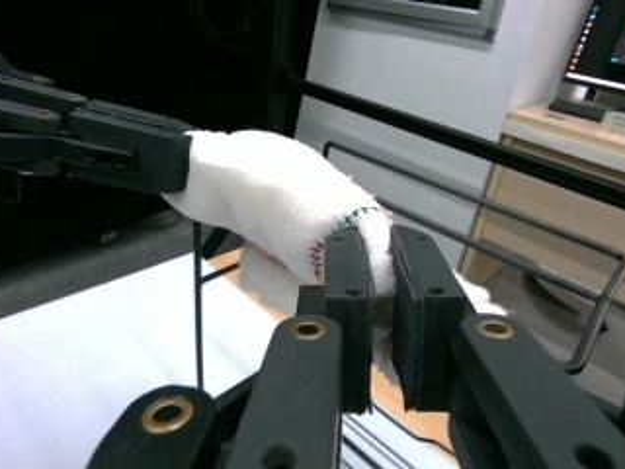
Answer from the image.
The distance from the camera to the spot at [559, 124] is 1.14 meters.
The distance from the camera to the spot at [208, 24] is 1.34 meters.
The distance from the camera to the spot at [155, 239] is 1.81 meters.
The distance from the camera to the spot at [252, 122] is 1.51 meters.
The distance from the camera to the spot at [385, 116] is 1.15 meters.
The distance from the camera to the spot at [4, 405] is 0.39 meters.
The range from the camera to the spot at [178, 233] is 1.87 meters.
